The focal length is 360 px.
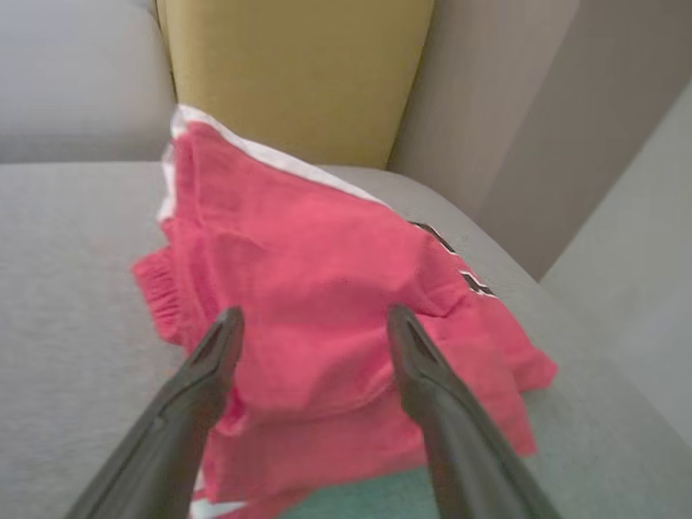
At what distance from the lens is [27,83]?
0.467 metres

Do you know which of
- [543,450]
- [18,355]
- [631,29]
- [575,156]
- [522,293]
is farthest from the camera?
[575,156]

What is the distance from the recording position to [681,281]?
0.510m

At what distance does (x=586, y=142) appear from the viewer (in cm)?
47.8

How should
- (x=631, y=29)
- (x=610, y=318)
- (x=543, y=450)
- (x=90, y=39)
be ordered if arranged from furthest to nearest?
(x=90, y=39) > (x=610, y=318) > (x=631, y=29) > (x=543, y=450)

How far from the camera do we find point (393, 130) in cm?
56.0

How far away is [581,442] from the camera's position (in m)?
0.212

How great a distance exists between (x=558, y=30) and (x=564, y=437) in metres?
0.370

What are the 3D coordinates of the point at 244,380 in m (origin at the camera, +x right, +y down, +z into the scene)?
(-0.031, 0.037, 0.105)

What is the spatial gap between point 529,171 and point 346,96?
0.823 ft

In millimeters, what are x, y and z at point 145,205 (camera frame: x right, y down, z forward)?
(-162, -44, 275)

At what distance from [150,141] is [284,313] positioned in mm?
490

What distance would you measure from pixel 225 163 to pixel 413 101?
0.458 meters

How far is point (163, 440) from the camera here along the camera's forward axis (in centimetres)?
6.1

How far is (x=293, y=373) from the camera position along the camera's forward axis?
11.5 centimetres

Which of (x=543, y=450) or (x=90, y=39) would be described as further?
(x=90, y=39)

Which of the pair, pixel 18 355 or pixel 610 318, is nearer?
pixel 18 355

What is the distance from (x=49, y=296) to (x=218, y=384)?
0.172 meters

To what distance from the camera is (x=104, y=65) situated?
0.603 metres

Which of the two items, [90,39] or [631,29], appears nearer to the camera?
[631,29]

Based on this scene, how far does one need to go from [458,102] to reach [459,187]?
10.7 cm

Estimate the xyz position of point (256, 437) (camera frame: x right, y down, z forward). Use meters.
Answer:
(-0.030, 0.060, 0.113)

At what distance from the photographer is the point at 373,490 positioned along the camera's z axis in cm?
15.3
